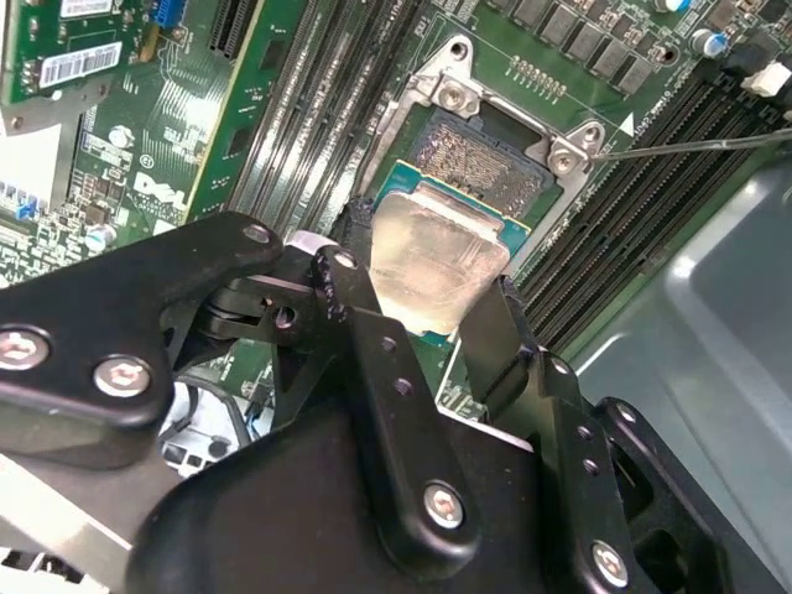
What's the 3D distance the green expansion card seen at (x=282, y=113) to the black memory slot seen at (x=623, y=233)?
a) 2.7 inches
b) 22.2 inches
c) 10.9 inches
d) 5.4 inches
d
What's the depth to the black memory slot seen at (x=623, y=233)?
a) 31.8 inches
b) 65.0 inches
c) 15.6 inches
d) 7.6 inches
d
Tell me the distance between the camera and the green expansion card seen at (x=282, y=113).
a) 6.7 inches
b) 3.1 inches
a
